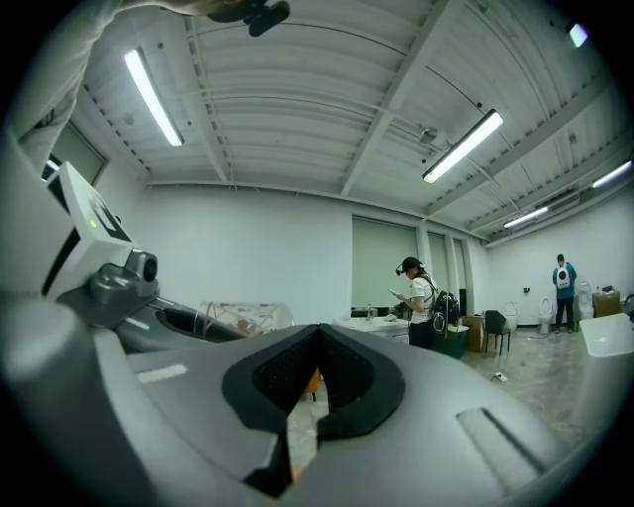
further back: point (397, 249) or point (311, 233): Point (397, 249)
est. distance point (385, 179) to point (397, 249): 1.33 meters
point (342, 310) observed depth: 2.08 meters
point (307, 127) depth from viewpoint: 1.42 meters
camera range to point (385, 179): 2.13 meters
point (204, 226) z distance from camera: 2.01 meters
